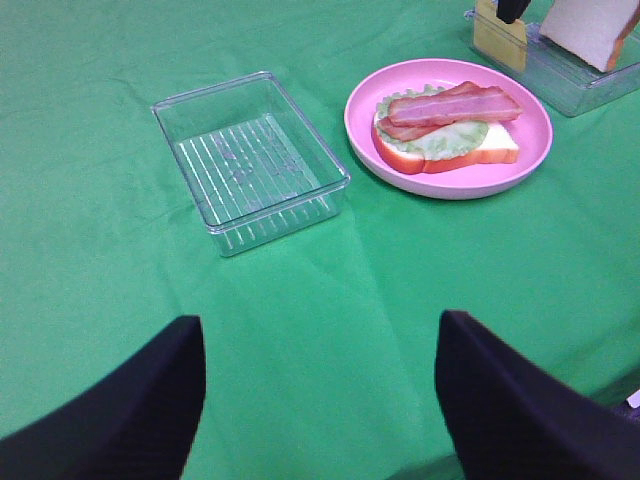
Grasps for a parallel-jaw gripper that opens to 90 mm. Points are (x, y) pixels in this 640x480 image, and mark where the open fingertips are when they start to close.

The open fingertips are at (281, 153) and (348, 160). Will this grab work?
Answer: Yes

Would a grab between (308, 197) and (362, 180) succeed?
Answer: No

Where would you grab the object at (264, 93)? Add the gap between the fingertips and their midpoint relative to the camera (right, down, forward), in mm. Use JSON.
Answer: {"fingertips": [[278, 147], [324, 130]], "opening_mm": 54, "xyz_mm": [-17, -83, 512]}

